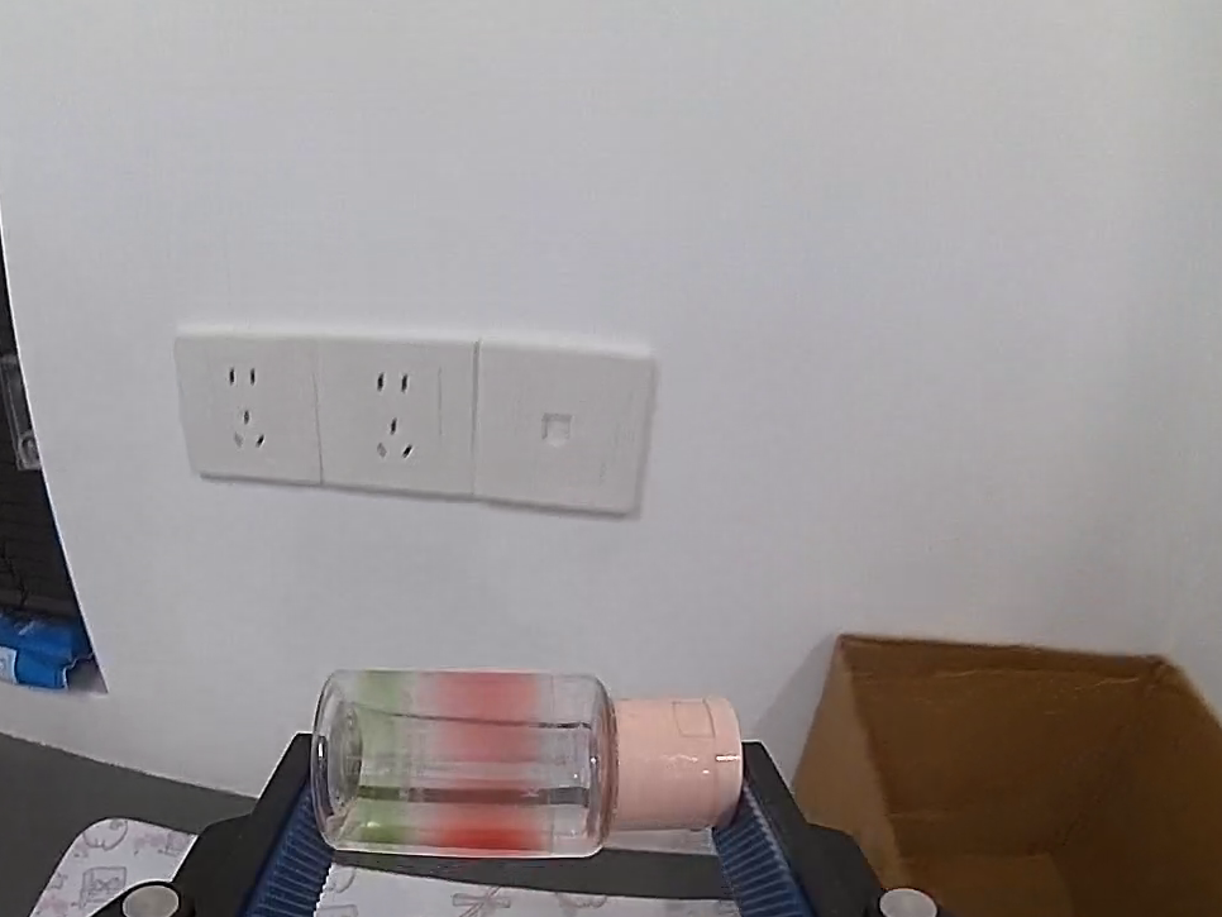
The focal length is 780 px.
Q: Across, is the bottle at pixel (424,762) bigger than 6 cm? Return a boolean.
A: False
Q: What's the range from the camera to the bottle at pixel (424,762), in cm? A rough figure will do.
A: 10 cm.
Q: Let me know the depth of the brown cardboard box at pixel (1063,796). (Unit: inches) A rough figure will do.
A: 19 in.
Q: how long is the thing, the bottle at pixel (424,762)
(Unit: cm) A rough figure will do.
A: 6 cm.
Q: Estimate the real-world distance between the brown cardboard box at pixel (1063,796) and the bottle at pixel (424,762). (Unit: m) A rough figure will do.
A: 0.59 m.
